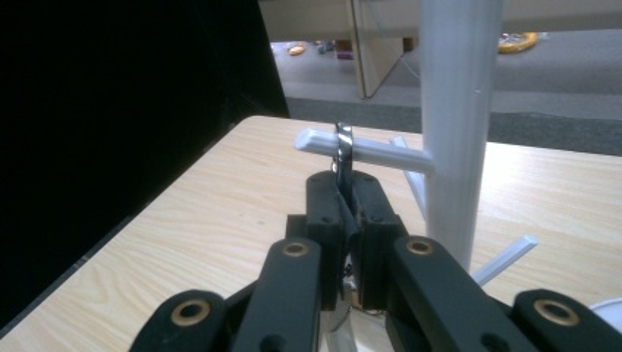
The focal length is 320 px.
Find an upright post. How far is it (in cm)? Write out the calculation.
Pixel: (456, 110)
Edge pixels: (422, 130), (486, 135)
Size in pixels = √((486 − 422)² + (135 − 130)²) = 64 px
Actual size ≈ 2.0 cm
Distance = focal length × actual size / size in pixels = 320 × 2.0 / 64 = 10.0 cm
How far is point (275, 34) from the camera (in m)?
1.73
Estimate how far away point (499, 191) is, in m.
0.33
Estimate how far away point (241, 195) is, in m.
0.42
